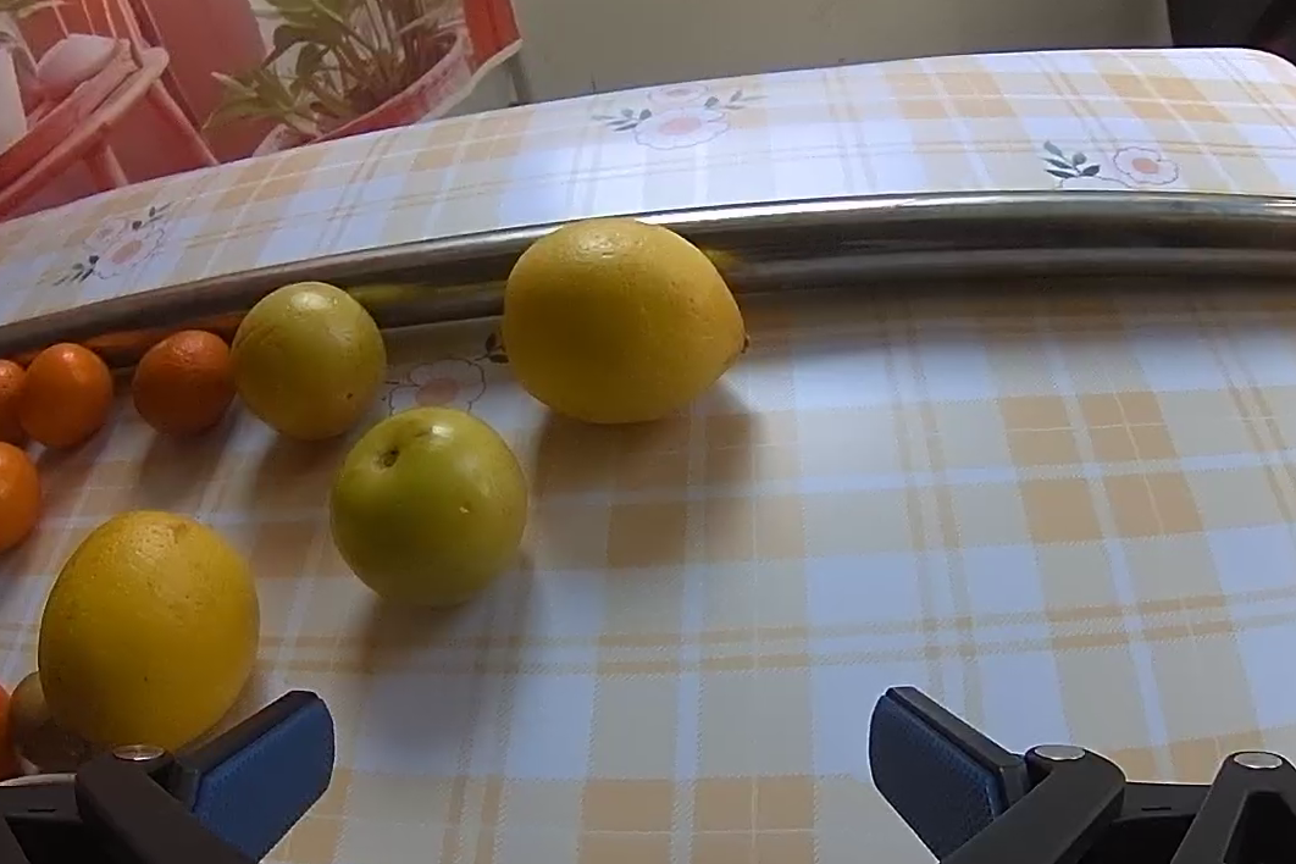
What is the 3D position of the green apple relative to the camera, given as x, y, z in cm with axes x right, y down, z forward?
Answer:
(-3.7, 0.4, 20.0)
